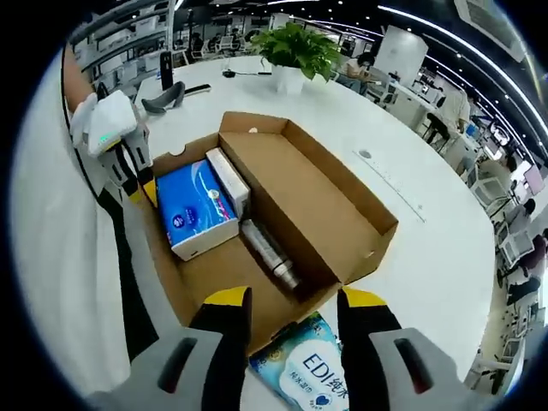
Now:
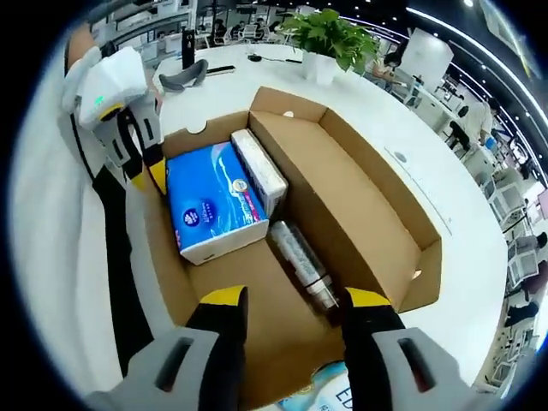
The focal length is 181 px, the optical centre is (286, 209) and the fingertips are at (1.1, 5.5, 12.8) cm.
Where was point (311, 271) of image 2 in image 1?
[274, 256]
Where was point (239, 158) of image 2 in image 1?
[212, 172]
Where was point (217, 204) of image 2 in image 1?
[197, 209]
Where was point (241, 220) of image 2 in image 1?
[216, 219]
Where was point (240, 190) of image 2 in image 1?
[214, 197]
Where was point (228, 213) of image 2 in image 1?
[205, 215]
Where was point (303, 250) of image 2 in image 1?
[266, 240]
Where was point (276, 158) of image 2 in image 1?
[240, 170]
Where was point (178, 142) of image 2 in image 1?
[164, 163]
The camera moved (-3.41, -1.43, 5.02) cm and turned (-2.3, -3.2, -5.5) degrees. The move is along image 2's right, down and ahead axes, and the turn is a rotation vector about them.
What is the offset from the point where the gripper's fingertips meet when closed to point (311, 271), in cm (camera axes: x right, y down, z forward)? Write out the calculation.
Same point in image 1: (274, 256)
Lens distortion: small
Without the rotation = (274, 256) rotated by (2.3, 3.2, 5.5) degrees = (280, 247)
Disparity in x = 280 - 311 = -31 px
Pixels from centre = 280 - 286 = -6 px
Depth = (focal length * move right - pixels from centre * move ahead) / disparity = (181 * (-3.41) - (-6) * 5.02) / (-31) = (-617.21 - (-30.12)) / (-31) = -587.09 / (-31) = 18.9 cm
Right of the camera ≈ 2.7 cm
Down from the camera ≈ 6.7 cm
From the fingertips = (right, down, depth) - fingertips = (2.7, 6.7, 18.9) - (1.1, 5.5, 12.8) = (1.6, 1.2, 6.1) cm
If I closed now, would that point be between the fingertips? no
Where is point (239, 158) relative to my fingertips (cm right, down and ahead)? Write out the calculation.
Same point in image 1: (212, 172)
Lens distortion: too large to triangulate
Depth ≈ 22.2 cm
Right of the camera ≈ -6.1 cm
Down from the camera ≈ -6.6 cm
From the fingertips = (right, down, depth) - fingertips = (-6.1, -6.6, 22.2) - (1.1, 5.5, 12.8) = (-7.2, -12.1, 9.4) cm
If I closed now, would that point be between the fingertips? no
